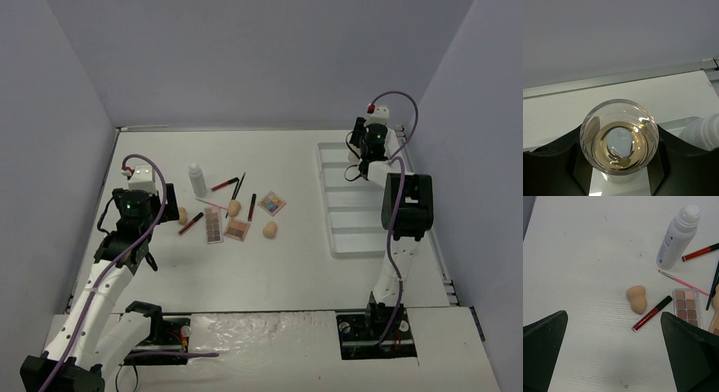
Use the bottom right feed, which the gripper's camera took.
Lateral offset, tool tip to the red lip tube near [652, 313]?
7.0 cm right
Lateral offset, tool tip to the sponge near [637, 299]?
3.9 cm right
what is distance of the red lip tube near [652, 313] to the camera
32.2 cm
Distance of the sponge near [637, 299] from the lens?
31.2 cm
